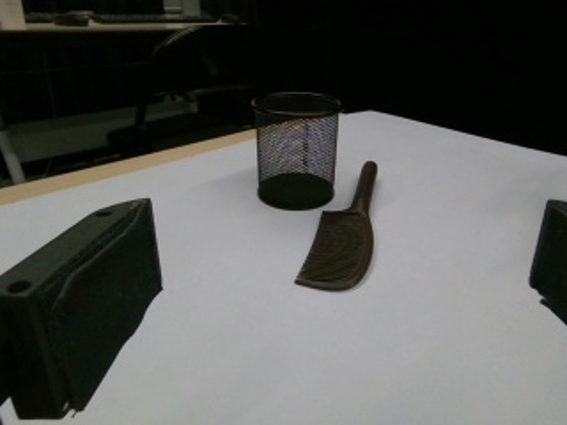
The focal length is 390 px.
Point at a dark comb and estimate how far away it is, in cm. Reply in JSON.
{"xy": [337, 261], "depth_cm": 30.7}
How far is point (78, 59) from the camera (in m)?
1.668
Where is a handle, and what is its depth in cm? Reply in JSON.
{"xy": [364, 193], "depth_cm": 39.4}
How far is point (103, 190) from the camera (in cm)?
41.0
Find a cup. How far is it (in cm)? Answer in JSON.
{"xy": [296, 115], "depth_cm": 33.9}
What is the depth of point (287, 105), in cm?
40.5
